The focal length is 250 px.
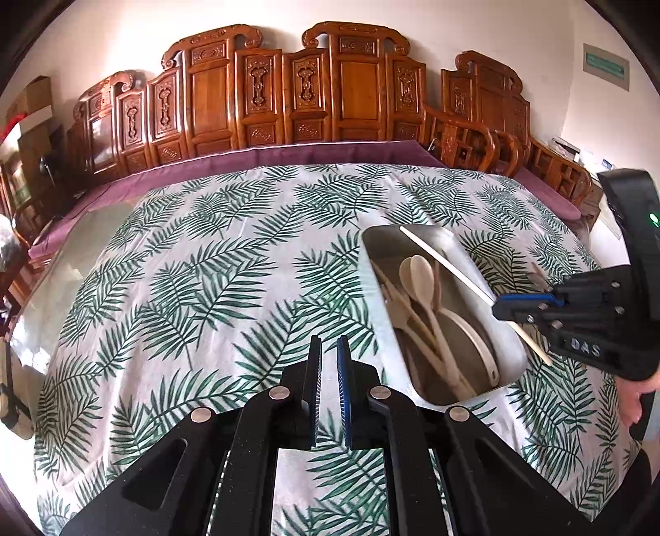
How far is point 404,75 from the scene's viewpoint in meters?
0.900

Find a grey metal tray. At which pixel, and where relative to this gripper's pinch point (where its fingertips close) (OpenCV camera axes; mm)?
[375,248], offset (55, -73, 164)

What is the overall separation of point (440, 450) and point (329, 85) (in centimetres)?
128.1

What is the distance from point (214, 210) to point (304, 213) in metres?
0.171

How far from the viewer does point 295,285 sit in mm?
297

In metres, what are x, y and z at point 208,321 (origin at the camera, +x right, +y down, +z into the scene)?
(-0.135, 0.045, 0.257)

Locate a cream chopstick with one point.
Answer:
[446, 262]

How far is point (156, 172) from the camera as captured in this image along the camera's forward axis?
0.907 metres

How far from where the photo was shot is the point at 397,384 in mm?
190

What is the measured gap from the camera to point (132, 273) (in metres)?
0.307

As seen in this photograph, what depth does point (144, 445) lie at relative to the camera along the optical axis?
0.500 feet

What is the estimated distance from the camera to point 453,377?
200mm

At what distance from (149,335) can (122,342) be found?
0.151 ft

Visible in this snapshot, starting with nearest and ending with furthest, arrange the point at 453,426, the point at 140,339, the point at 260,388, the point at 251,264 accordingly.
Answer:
1. the point at 453,426
2. the point at 260,388
3. the point at 140,339
4. the point at 251,264

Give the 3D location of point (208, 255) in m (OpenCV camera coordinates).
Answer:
(-0.173, -0.037, 0.333)

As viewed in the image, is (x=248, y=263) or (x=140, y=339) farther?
(x=248, y=263)

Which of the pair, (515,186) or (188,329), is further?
(515,186)

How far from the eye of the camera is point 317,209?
41.3cm

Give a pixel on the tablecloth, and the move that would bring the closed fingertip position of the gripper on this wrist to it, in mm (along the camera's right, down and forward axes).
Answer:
[206,268], offset (-165, -51, 182)

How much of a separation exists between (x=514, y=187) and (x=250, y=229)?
71.3 cm
